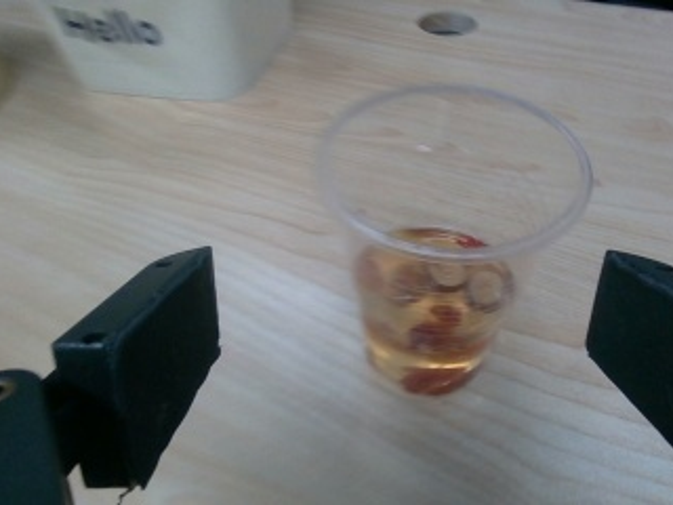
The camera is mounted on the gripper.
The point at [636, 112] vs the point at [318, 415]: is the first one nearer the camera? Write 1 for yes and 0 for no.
0
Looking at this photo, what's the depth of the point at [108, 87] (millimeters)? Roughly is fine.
337 millimeters.
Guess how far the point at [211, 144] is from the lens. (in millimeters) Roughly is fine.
289 millimeters.
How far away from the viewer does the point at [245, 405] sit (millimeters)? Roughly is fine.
175 millimeters.
